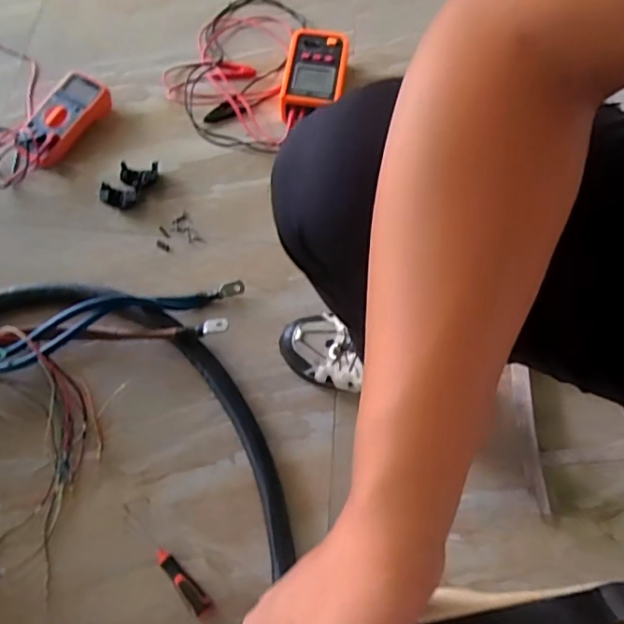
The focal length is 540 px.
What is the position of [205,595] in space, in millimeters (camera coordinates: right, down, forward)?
(-131, 347, 657)

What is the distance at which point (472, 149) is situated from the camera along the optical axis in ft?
0.728

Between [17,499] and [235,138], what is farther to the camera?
[235,138]

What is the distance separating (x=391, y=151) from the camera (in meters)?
0.231

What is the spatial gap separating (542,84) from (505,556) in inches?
24.96

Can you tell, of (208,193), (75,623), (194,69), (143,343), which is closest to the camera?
(75,623)

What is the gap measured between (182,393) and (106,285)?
20.6 centimetres

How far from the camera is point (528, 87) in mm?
211

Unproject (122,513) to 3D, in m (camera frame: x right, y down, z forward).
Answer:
(-0.247, 0.263, 0.702)

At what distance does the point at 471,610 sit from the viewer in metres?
0.274

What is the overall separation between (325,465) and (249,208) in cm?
42.7

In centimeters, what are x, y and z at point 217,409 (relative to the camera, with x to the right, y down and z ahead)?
(-13.1, 13.5, 74.5)

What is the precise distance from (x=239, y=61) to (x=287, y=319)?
1.740 ft

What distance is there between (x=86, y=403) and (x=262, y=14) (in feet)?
2.665

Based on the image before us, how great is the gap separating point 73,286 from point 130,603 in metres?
0.443

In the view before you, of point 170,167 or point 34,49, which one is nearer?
point 170,167

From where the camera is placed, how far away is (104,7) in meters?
1.060

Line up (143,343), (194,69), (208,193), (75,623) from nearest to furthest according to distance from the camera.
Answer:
(75,623)
(143,343)
(208,193)
(194,69)

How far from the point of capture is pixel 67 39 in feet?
3.359

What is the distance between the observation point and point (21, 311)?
2.592 ft

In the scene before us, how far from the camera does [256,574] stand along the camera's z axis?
674 mm

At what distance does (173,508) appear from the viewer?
2.302ft

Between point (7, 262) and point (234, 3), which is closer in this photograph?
point (7, 262)
